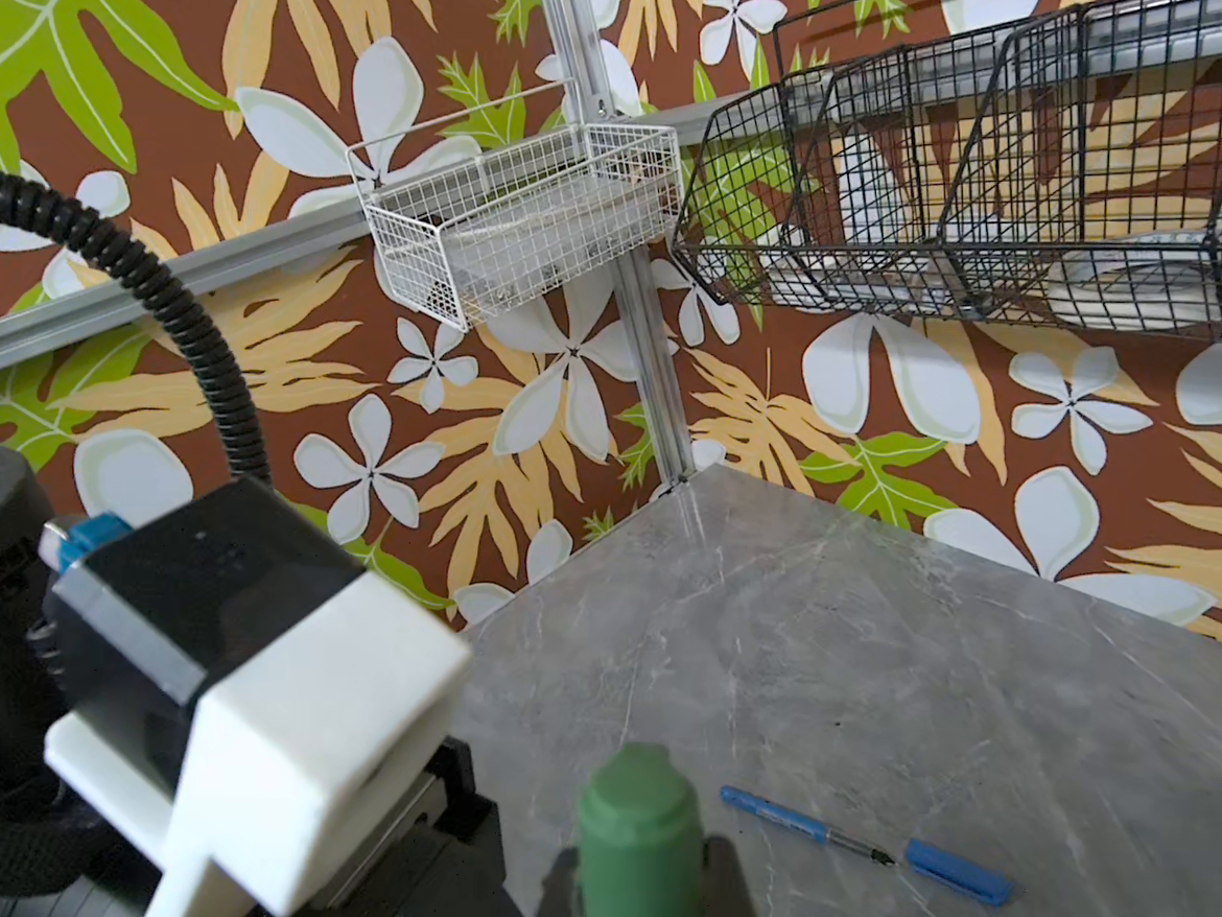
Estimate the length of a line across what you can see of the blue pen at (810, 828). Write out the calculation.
Physical span ≈ 12.0 cm
Endpoints: (720, 790), (894, 863)
Apparent span = √((894 - 720)² + (863 - 790)²) = 189 px
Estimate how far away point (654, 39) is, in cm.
67.3
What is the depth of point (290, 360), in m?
0.658
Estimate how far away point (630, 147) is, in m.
0.712
